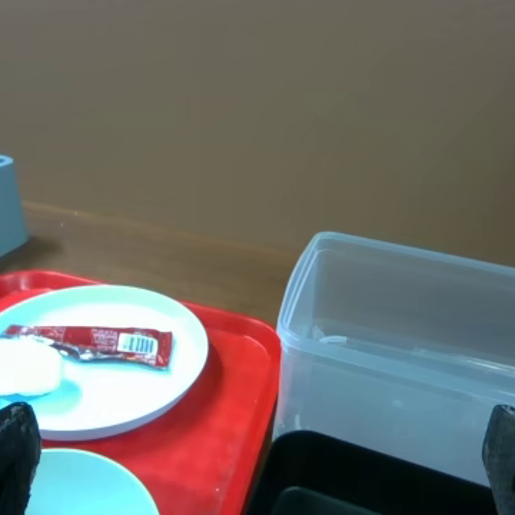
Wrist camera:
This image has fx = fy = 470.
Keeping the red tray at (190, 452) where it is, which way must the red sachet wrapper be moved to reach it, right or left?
right
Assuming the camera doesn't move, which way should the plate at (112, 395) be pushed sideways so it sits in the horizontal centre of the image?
right
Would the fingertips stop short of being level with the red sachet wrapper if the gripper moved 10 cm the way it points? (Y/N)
Y.
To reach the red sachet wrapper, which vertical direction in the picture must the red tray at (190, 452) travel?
up
